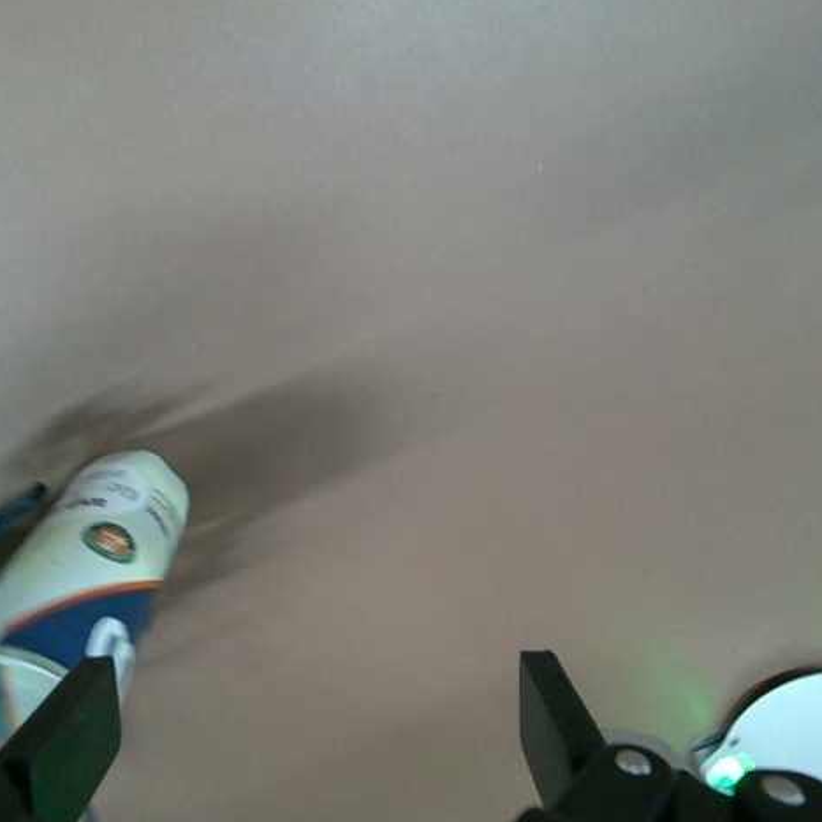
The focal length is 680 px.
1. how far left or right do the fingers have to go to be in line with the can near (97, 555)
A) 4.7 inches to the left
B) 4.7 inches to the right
A
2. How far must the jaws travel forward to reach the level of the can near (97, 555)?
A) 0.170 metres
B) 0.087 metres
A
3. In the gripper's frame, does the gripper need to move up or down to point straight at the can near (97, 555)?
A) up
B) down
B
